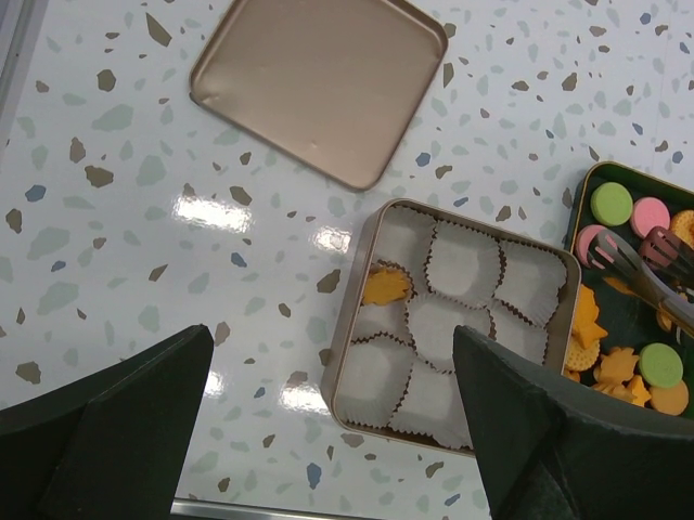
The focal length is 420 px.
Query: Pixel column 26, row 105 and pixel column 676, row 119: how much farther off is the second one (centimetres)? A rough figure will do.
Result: 12 cm.
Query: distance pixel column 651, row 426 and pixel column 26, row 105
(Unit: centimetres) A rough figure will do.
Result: 44 cm.
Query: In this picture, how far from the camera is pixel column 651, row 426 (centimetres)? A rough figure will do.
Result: 6 cm.
